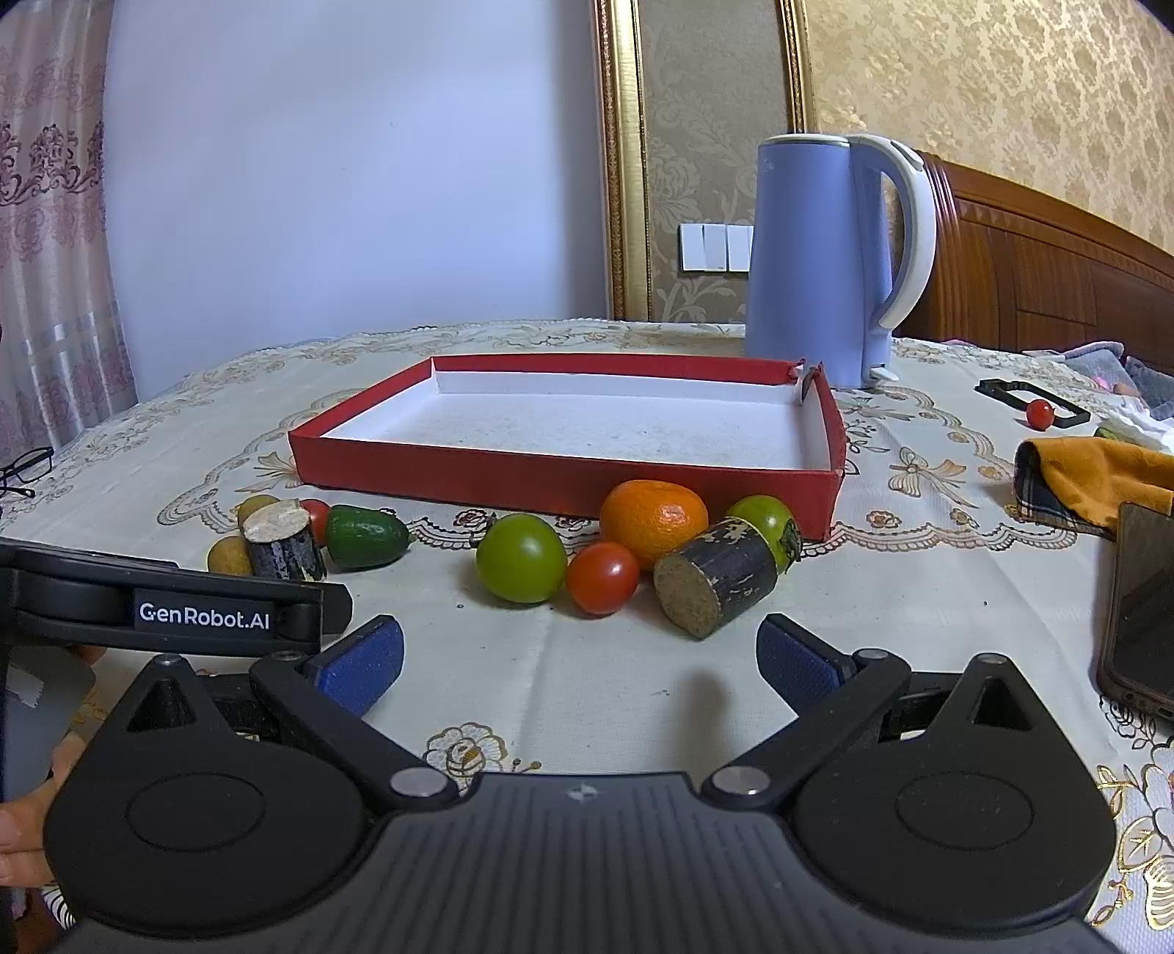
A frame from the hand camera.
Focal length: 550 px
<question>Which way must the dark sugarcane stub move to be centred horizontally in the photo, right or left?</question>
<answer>right</answer>
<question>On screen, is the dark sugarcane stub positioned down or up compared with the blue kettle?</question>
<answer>down</answer>
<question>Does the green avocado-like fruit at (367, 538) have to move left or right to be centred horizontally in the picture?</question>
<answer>right</answer>
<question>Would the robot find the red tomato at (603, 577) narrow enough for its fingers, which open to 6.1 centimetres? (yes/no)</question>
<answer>yes</answer>
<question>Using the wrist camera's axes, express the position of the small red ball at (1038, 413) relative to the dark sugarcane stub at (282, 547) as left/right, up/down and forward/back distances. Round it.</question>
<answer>52 centimetres to the right, then 9 centimetres up, then 13 centimetres forward</answer>
